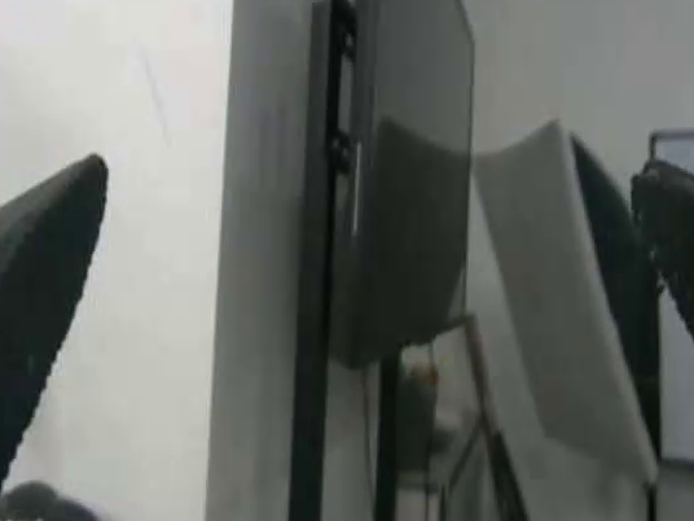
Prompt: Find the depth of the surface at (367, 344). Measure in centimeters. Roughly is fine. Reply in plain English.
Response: The estimated depth of the surface at (367, 344) from the camera is 88 cm.

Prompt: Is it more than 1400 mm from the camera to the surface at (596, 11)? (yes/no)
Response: yes

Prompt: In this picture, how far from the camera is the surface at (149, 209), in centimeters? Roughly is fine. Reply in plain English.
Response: The surface at (149, 209) has a depth from the camera of 89 cm.

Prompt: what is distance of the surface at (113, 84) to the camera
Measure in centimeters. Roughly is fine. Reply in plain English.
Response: The camera sees the surface at (113, 84) at a depth of 90 cm.

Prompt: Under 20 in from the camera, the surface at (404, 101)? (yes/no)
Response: no

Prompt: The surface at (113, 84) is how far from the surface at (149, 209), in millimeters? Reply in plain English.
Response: Straight-line distance, the surface at (149, 209) to the surface at (113, 84): 157 mm.

